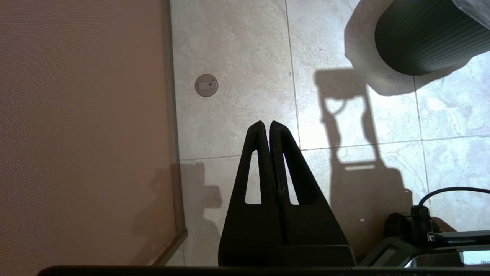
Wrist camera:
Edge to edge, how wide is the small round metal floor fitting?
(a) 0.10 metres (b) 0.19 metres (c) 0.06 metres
c

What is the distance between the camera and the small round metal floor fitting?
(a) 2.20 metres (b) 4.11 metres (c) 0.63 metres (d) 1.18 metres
c

